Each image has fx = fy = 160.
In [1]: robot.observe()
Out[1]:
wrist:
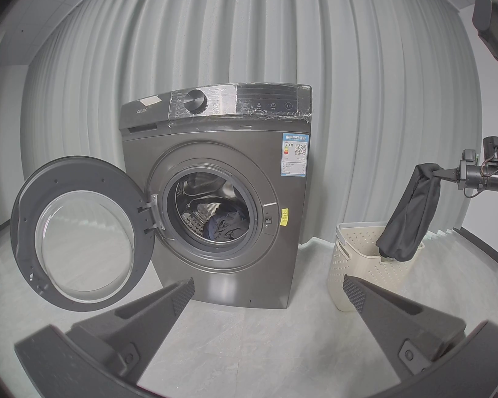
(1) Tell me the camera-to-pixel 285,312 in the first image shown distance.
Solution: 0.604 m
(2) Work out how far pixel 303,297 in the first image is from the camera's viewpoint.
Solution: 0.670 m
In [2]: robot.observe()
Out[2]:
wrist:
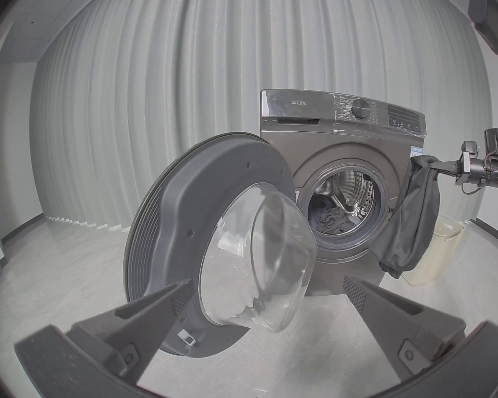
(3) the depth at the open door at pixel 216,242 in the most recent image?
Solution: 0.198 m
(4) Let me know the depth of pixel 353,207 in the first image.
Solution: 0.972 m
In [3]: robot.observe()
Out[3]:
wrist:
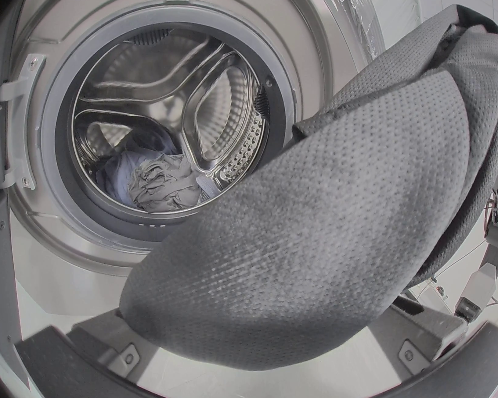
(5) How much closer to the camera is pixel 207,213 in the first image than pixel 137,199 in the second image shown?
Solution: 0.370 m
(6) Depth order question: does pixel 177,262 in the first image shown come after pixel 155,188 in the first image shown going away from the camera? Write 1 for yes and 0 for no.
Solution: 1
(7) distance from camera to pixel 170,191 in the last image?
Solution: 0.316 m
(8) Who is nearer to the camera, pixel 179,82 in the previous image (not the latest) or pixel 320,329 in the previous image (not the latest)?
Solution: pixel 320,329 in the previous image (not the latest)
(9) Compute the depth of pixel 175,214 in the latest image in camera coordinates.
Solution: 0.306 m
